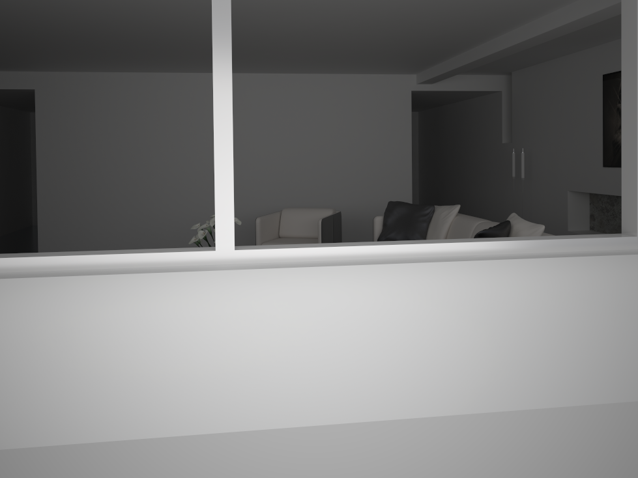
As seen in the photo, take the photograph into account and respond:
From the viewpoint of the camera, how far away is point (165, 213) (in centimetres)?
795

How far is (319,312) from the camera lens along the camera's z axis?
2.88 meters

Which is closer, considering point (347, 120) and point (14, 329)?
point (14, 329)

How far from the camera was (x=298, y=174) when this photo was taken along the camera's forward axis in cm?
813

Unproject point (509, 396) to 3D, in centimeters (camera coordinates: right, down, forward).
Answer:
(98, 81, 309)

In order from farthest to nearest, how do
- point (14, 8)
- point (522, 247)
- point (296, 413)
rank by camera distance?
point (14, 8), point (296, 413), point (522, 247)

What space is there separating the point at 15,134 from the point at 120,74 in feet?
13.5

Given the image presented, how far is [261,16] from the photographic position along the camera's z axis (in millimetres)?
4610

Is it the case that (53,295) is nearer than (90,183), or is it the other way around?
(53,295)

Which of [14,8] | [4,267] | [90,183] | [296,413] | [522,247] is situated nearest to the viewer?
[4,267]

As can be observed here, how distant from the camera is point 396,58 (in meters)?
6.75

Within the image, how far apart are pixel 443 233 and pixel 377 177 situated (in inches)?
106

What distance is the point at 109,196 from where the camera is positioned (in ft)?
25.6

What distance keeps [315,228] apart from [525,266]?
3867 mm

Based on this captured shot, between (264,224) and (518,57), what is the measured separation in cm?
369

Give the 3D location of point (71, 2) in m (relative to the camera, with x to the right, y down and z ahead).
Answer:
(-1.86, -1.77, 4.12)

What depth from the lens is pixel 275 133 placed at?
800 cm

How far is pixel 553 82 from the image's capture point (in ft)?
23.0

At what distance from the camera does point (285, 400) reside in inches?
115

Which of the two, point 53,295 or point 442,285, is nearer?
point 53,295

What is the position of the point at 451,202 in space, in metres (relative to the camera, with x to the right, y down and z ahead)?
(2.46, -0.69, 10.69)

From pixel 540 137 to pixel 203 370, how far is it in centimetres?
607

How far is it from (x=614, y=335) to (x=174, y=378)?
2.27 metres
